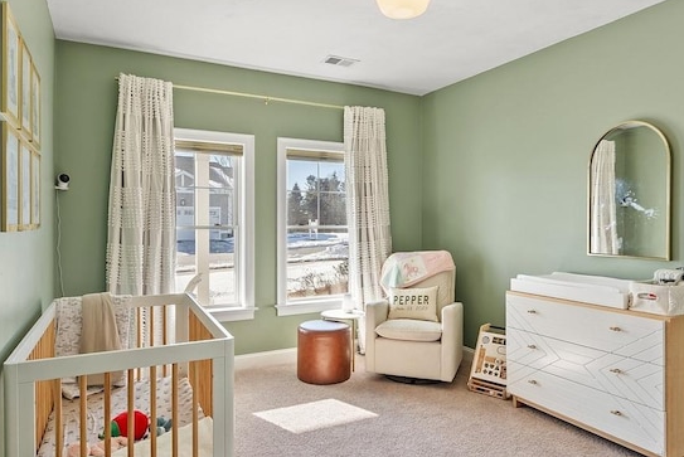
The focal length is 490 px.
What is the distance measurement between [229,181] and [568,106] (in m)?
2.72

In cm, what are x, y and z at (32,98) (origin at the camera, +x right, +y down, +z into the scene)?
(-139, -58, 222)

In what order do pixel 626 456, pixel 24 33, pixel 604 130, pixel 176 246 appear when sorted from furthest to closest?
1. pixel 176 246
2. pixel 604 130
3. pixel 626 456
4. pixel 24 33

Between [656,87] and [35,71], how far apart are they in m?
3.40

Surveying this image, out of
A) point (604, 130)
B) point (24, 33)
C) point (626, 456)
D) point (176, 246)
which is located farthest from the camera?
point (176, 246)

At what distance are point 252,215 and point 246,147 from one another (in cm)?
58

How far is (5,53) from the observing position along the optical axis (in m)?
1.56

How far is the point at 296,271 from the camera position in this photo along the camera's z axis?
14.6 feet

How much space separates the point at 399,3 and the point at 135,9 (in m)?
1.79

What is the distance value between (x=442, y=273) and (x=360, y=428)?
64.7 inches

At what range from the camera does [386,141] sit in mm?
4739

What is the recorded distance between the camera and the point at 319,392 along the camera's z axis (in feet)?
11.7

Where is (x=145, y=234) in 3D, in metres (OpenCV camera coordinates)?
(-1.46, 0.05, 3.65)

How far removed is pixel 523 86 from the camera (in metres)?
3.80

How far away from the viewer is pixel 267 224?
4230 mm

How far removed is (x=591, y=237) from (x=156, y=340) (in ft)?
10.6

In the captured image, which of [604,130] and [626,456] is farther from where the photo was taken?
[604,130]

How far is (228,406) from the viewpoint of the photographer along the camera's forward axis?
172 centimetres

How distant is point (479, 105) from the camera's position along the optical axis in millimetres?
4238

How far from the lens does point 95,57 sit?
11.8 feet

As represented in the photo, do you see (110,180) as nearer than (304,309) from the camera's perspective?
Yes

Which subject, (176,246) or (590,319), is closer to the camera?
(590,319)

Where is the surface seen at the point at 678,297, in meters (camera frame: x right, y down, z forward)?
(1.70, 0.35, 2.41)
